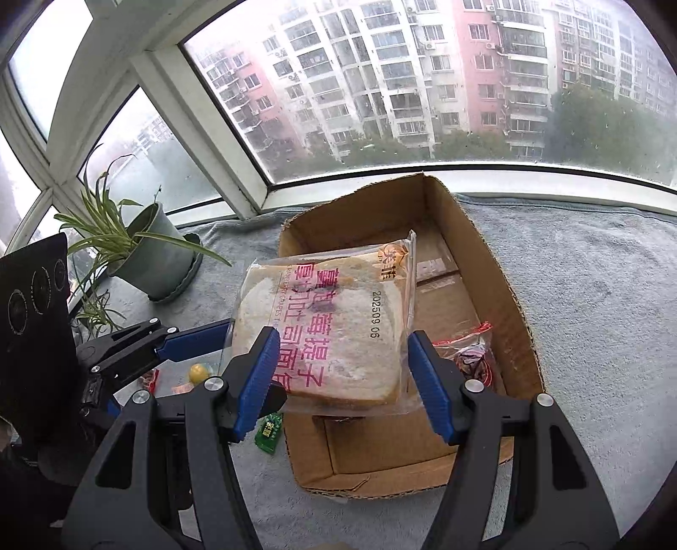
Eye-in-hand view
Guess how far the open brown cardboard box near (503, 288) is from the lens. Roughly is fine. Roughly 161 mm.
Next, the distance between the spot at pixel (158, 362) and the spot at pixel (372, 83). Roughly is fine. Roughly 324 mm.
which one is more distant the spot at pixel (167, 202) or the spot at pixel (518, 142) The spot at pixel (167, 202).
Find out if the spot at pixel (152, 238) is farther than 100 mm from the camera Yes.
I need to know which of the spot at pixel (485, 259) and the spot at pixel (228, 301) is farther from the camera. The spot at pixel (228, 301).
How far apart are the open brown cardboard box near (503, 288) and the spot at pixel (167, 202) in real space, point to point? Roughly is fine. Roughly 653 mm.
